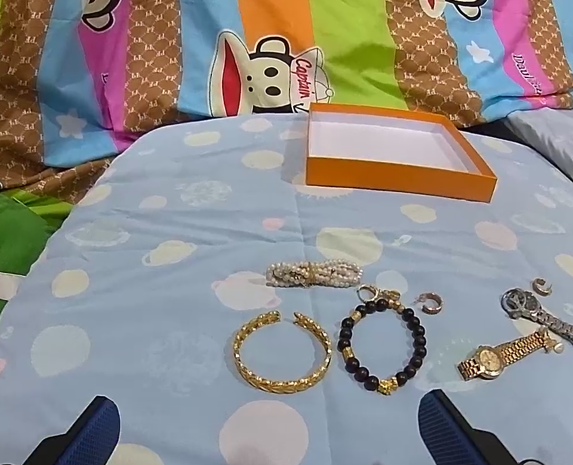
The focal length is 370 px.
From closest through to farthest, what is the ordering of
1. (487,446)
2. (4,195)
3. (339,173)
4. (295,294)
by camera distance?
(487,446) < (295,294) < (339,173) < (4,195)

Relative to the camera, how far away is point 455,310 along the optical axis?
9.36 inches

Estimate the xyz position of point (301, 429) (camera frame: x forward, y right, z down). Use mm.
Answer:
(172, 9, 102)

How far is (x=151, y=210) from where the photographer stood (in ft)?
1.131

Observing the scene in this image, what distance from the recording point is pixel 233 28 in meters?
0.560

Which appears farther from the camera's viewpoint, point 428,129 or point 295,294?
point 428,129

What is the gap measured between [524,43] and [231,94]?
2.264ft

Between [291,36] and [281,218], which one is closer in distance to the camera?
[281,218]

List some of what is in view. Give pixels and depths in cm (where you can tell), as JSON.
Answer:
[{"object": "pearl bracelet", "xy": [314, 275]}, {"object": "dark bead bracelet", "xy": [379, 346]}, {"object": "bright cartoon-print quilt", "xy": [266, 9], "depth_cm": 57.5}, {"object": "silver watch", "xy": [550, 322], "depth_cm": 22.2}, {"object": "gold bangle", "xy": [282, 357]}, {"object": "orange box", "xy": [400, 179], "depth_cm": 35.9}]

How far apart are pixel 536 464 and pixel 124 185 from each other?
0.426 m

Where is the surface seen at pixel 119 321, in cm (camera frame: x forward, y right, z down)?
(23.1, -11.6, 5.9)

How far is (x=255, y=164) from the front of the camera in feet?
1.366

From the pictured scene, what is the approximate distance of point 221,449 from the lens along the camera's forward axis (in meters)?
0.162

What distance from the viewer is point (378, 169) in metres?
0.355

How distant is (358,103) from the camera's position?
0.630 metres

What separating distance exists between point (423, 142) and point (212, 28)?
39.5cm

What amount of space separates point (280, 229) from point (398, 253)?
101mm

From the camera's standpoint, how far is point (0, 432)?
152 mm
